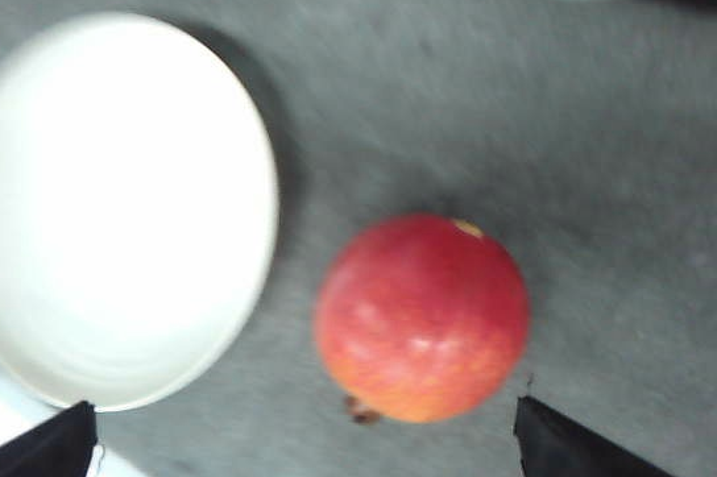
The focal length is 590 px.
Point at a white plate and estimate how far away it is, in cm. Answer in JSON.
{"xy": [108, 208], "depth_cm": 32.4}
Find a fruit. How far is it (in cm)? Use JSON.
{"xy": [422, 311], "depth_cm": 20.0}
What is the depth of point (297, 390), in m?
0.293
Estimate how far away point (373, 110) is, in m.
0.278
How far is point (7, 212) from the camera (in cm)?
33.8
